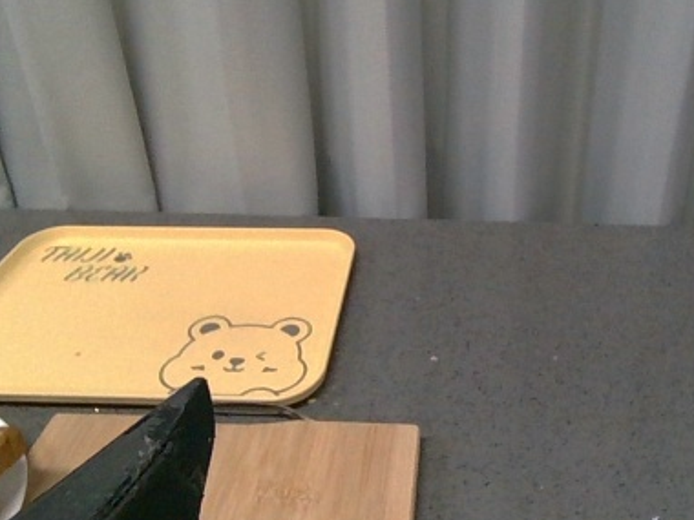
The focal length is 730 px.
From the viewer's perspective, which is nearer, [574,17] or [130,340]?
[130,340]

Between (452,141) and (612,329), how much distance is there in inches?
10.07

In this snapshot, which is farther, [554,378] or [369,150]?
[369,150]

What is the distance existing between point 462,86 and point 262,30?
7.51 inches

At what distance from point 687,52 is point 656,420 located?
0.328 meters

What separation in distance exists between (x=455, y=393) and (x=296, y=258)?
228 mm

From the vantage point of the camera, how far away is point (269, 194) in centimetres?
73.4

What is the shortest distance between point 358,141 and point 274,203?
10.8 cm

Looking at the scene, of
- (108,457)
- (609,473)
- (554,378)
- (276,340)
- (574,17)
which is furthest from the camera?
(574,17)

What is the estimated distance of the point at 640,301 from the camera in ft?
1.921

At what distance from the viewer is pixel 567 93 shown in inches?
26.42

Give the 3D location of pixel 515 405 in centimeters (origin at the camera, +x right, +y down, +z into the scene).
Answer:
(11.6, 10.0, 49.2)

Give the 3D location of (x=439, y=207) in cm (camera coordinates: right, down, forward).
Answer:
(9.7, -5.5, 75.4)

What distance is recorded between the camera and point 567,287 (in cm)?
61.2

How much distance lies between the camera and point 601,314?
0.574 meters

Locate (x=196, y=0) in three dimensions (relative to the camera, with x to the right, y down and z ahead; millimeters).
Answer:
(-127, -222, 632)

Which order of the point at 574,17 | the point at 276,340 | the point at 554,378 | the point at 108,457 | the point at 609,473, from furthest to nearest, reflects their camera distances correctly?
the point at 574,17 > the point at 276,340 > the point at 554,378 > the point at 609,473 > the point at 108,457

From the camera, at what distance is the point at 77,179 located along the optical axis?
750mm

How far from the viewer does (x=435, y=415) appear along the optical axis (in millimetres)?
492

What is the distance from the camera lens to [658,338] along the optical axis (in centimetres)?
54.0

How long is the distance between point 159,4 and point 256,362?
331 mm

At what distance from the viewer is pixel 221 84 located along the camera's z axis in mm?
669

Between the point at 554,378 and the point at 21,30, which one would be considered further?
the point at 21,30
